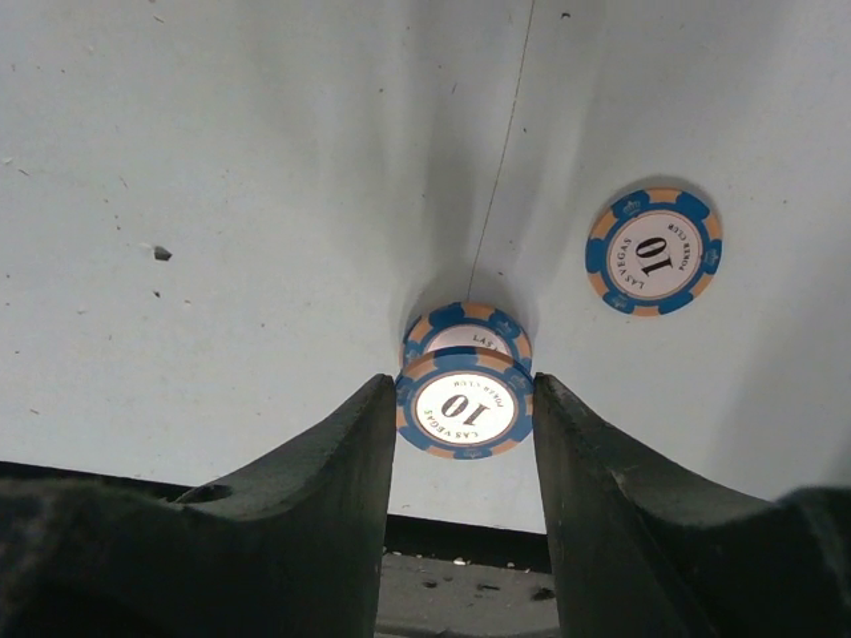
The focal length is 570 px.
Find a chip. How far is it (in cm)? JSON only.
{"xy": [654, 245], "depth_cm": 16.9}
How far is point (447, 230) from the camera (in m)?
0.17
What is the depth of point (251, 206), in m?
0.17
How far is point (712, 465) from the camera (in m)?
0.21
